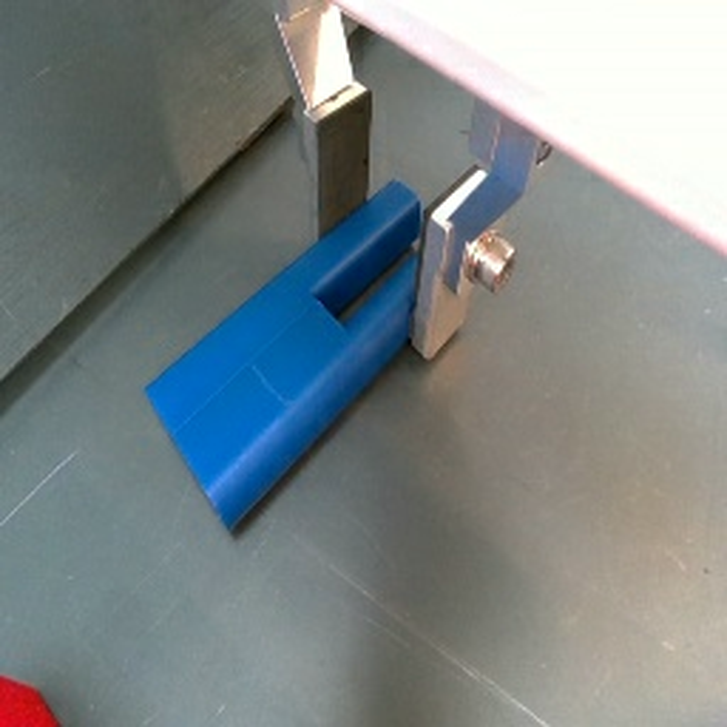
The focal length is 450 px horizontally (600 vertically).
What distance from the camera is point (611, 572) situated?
10.9cm

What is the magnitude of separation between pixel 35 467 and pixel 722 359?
211mm

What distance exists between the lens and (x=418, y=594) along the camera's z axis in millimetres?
109

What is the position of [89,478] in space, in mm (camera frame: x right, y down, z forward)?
(-76, 24, 127)

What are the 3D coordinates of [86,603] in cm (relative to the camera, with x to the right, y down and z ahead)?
(-6.7, 4.5, 11.1)

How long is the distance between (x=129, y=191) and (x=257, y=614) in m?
0.12

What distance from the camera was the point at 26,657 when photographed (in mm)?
105

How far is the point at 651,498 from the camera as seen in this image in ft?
0.39

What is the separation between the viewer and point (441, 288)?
0.423ft

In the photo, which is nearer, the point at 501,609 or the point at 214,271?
the point at 501,609

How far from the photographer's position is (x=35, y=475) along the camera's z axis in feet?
0.42

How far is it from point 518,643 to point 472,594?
0.041ft

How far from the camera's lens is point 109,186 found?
0.16 metres

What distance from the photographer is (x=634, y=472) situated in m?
0.12

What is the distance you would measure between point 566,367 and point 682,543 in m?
0.05

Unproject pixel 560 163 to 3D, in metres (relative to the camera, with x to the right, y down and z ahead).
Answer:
(0.088, -0.065, 0.189)

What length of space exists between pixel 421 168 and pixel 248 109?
0.256 feet

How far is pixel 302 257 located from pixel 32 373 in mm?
94

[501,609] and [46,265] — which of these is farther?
[46,265]

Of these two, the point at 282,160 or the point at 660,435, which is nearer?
the point at 660,435

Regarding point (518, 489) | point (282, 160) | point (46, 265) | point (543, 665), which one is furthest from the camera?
point (282, 160)

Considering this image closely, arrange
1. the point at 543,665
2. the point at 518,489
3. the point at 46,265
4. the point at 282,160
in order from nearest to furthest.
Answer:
the point at 543,665 → the point at 518,489 → the point at 46,265 → the point at 282,160

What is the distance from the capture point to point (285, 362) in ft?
0.44
